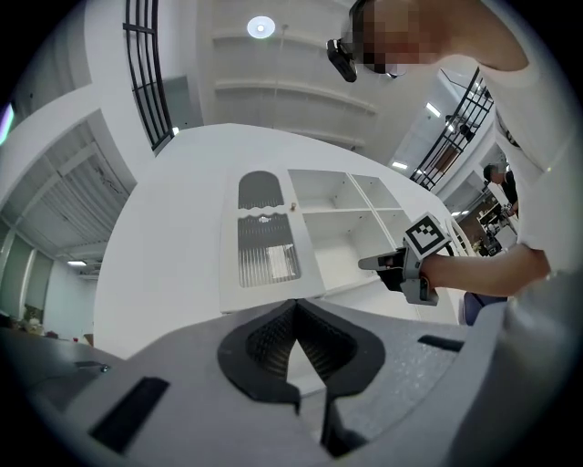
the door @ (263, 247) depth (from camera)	44.0 cm.
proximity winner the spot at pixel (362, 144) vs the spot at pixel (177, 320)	The spot at pixel (177, 320).
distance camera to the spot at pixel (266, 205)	53.3 cm.
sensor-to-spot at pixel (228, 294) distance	34.6 cm.
